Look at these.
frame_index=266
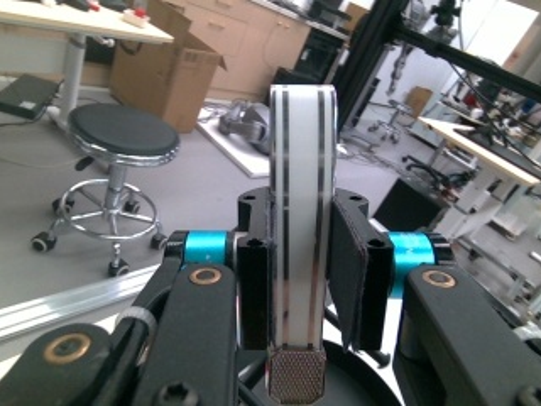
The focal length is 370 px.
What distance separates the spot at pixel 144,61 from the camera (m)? Approximately 2.12 metres.
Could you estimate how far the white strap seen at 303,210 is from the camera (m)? Approximately 0.09 metres.
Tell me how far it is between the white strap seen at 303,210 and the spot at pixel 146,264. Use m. Approximately 1.29 metres.
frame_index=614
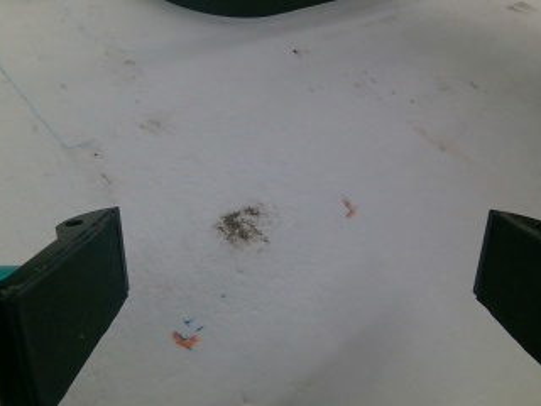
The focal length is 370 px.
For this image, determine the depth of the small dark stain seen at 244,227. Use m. Approximately 0.16 metres.
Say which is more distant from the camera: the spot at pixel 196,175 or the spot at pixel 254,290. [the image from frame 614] The spot at pixel 196,175.
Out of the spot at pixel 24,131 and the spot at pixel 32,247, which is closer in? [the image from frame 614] The spot at pixel 32,247.
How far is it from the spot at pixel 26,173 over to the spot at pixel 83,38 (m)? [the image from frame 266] Approximately 0.61 metres.
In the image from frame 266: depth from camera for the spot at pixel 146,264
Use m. Approximately 1.28 metres.
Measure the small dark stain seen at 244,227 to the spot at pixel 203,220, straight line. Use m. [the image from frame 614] Approximately 0.02 metres.
